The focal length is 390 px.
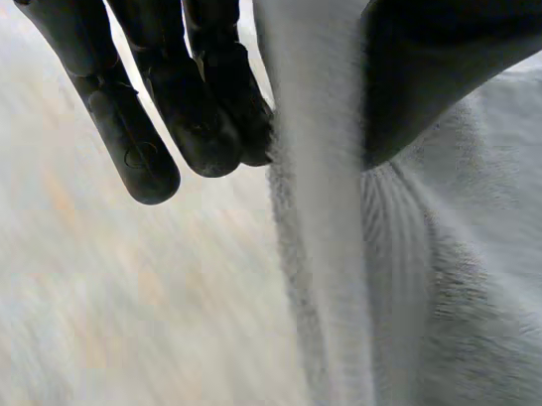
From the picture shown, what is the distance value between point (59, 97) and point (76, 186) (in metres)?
0.143

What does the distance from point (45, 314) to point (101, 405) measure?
130 mm

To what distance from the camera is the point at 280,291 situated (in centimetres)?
51.6

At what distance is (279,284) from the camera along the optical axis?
519 millimetres

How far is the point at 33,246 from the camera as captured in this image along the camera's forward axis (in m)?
0.495

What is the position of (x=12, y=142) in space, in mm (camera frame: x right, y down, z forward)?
(-359, -84, 530)

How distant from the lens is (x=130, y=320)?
0.484 metres

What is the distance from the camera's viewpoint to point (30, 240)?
1.628ft

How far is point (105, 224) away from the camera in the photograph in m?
0.515

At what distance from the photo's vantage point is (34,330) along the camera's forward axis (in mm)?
467

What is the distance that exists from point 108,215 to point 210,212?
0.447 ft

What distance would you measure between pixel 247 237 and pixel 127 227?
6.34 inches

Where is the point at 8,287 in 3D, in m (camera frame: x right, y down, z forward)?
(-0.326, 0.105, 0.477)

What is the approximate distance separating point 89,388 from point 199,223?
235mm

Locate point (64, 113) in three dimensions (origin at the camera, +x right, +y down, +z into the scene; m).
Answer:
(-0.299, -0.129, 0.553)

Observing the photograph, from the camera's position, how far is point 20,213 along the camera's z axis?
504 mm

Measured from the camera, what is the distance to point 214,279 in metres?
0.512

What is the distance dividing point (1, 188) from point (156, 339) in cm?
29.0
